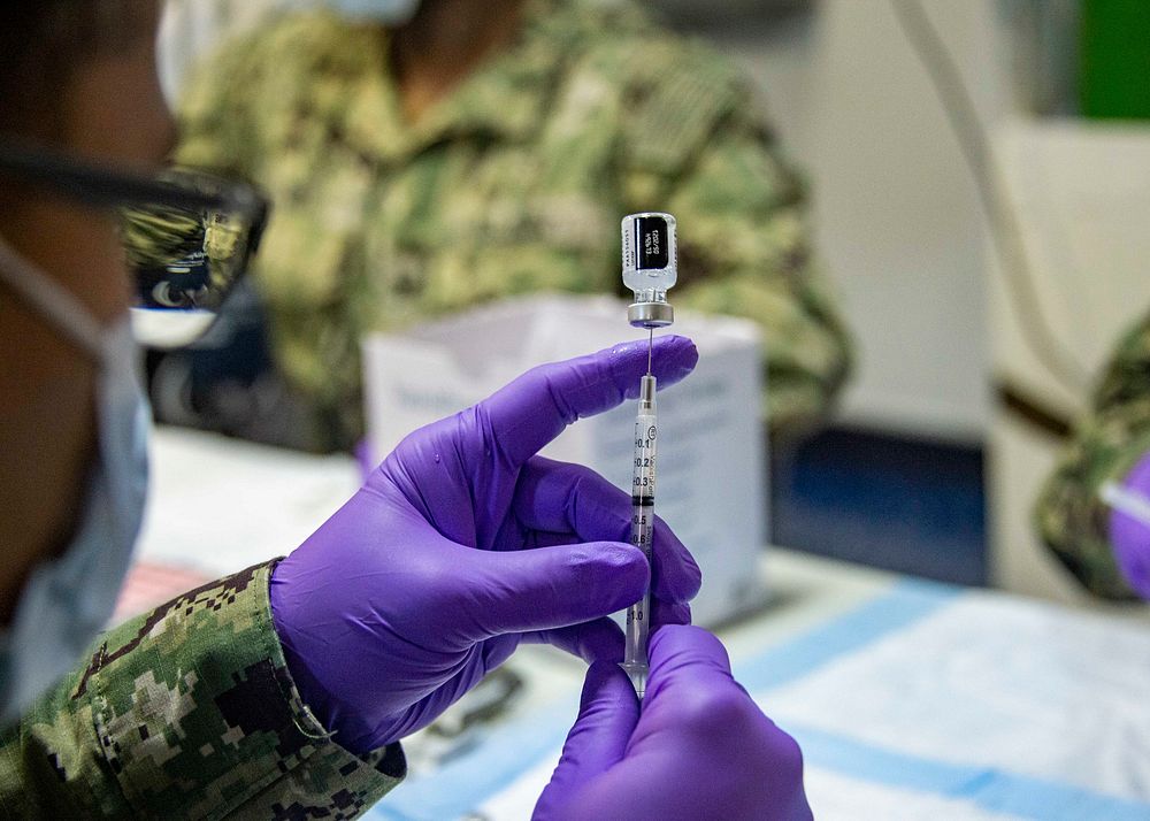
The camera sees the spot at pixel (398,570) at a depth of 53.1 centimeters.
Looking through the camera, the vaccine vial is about 54.7 centimeters away.
Of the syringe barrel and the spot at pixel (935,655), the camera is closer to the syringe barrel.
The distance between the lens and the spot at pixel (358,688) is 53.5 centimeters.
From where the picture was taken, the purple latex glove at (475,557) is about 53.4 centimeters away.
Looking through the camera, the spot at pixel (680,653) is about 53.5 centimeters away.
